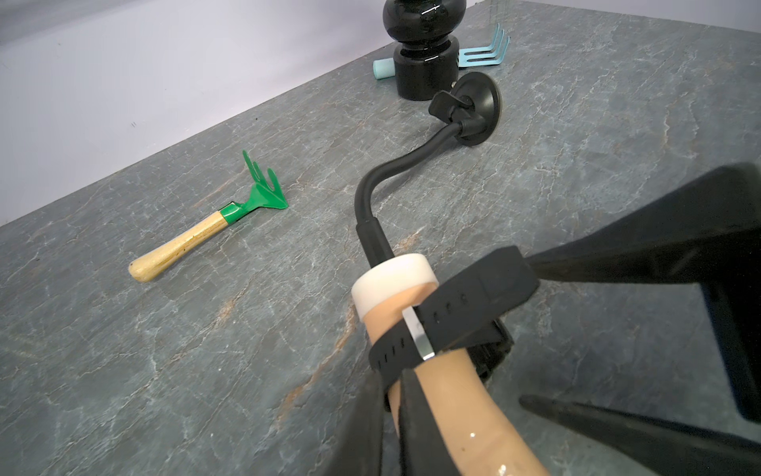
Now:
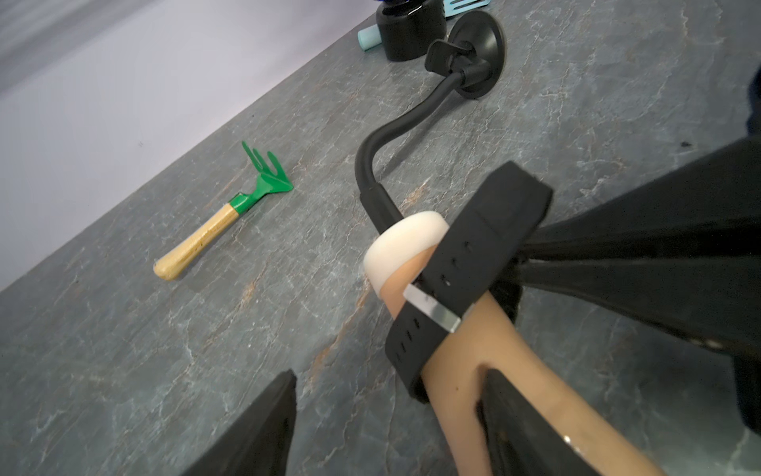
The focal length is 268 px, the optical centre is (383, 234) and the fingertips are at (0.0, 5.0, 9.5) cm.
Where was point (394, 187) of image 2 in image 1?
[388, 229]
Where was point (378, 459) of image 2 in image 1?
out of view
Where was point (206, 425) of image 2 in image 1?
[161, 451]
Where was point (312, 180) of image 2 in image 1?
[308, 203]
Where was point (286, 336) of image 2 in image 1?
[259, 367]
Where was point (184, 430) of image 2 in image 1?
[135, 452]
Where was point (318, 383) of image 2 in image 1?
[286, 424]
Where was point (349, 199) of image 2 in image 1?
[342, 232]
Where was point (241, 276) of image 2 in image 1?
[221, 291]
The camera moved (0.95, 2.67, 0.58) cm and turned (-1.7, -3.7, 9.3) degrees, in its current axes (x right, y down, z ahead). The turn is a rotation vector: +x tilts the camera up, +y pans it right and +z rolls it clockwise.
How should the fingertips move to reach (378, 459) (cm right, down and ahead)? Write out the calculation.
In image 1: out of view, so can't triangulate
Depth by eye ≈ 14.1 cm
Right of the camera ≈ -0.3 cm
Down from the camera ≈ 11.2 cm
From the fingertips = (right, down, depth) - fingertips = (-0.3, 11.2, 14.1) - (0.0, 5.0, 9.5) = (-0.3, 6.2, 4.6) cm
Would the fingertips close on that exact spot? no
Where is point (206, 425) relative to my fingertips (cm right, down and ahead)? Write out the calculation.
In image 1: (161, 451)
Lens distortion: small
Without the rotation = (161, 451) rotated by (1.7, 3.7, -9.3) degrees = (227, 458)
Parallax in y = 458 - 425 = 33 px
Pixels from centre = 458 - 234 = 224 px
Depth = (focal length · move down - pixels from centre · move ahead) / parallax = (268 · 2.67 - 224 · 0.58) / 33 = (715.56 - 129.92) / 33 = 585.64 / 33 = 17.7 cm
Right of the camera ≈ -11.7 cm
Down from the camera ≈ 11.8 cm
From the fingertips = (right, down, depth) - fingertips = (-11.7, 11.8, 17.7) - (0.0, 5.0, 9.5) = (-11.7, 6.8, 8.2) cm
Would the fingertips close on that exact spot? no
